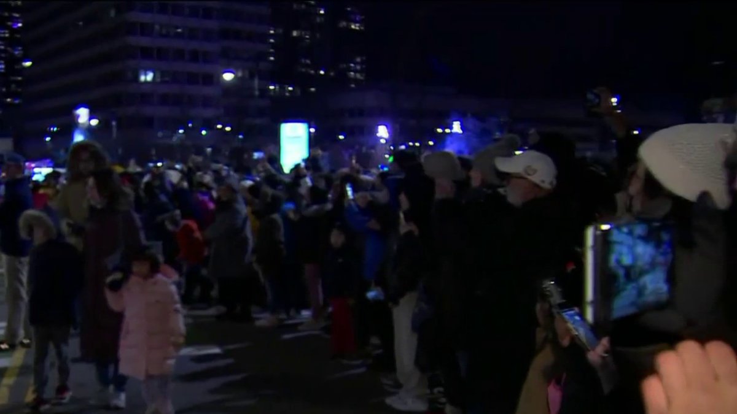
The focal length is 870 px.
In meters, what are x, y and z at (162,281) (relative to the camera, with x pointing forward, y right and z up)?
(6.88, -1.63, -0.59)

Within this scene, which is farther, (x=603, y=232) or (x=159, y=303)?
(x=159, y=303)

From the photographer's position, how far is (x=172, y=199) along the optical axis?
547 inches

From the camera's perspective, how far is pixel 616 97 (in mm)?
5184

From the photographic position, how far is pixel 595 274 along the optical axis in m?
1.50

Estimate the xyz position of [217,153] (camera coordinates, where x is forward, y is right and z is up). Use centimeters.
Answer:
(6869, -1193, 421)

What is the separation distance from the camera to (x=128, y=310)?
688 centimetres

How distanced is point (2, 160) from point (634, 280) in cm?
1160

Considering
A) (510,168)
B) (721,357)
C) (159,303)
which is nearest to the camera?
(721,357)

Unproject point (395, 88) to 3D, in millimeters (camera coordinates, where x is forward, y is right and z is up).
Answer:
(67812, 2127, 9226)

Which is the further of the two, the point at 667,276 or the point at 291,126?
the point at 291,126

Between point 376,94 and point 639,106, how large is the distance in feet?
229

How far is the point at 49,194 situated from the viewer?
510 inches

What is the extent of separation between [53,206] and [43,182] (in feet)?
21.6

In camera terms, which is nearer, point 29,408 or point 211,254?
point 29,408

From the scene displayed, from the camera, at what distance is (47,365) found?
7594 millimetres

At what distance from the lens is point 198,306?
525 inches

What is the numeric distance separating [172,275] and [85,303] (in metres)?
1.18

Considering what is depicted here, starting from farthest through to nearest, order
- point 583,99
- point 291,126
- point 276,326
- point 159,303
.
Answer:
point 291,126 → point 276,326 → point 159,303 → point 583,99

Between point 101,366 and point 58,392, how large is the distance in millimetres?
466

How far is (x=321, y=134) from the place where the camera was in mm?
75062

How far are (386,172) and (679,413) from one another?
9116mm

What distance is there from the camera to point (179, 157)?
79.8 m
